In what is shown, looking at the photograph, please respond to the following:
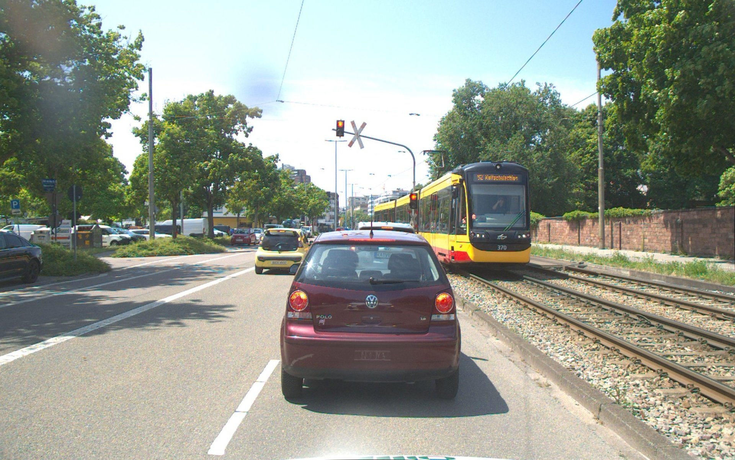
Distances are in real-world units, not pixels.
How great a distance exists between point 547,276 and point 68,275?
625 inches

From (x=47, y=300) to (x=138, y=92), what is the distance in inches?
508

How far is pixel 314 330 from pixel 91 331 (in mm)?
5083

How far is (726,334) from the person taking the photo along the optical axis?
8.33m

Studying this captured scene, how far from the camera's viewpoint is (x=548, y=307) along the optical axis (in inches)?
445

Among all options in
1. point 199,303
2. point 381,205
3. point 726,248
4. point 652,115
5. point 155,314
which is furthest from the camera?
point 381,205

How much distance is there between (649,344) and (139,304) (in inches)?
352

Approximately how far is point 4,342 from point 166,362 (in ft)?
9.00

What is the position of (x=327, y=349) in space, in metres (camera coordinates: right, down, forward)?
(-0.38, 0.98, 5.13)

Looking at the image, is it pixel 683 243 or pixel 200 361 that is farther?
pixel 683 243

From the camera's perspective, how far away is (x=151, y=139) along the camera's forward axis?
37815 mm

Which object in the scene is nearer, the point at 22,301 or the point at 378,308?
the point at 378,308

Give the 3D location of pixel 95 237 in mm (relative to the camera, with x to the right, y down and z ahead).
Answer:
(-19850, 730, 44078)

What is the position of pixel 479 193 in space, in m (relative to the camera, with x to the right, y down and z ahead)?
(3.47, -1.04, 20.24)

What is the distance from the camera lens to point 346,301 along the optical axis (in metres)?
5.15

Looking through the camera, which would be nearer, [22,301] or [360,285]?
[360,285]

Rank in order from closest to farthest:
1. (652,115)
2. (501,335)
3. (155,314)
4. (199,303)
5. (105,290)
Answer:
(501,335), (155,314), (199,303), (105,290), (652,115)

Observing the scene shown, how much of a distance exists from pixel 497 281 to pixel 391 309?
1388 centimetres

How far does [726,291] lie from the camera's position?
584 inches

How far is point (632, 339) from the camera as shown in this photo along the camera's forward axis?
910cm

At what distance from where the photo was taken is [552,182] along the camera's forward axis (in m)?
68.3

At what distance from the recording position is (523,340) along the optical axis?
26.4 feet

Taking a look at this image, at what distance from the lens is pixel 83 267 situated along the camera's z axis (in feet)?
72.2
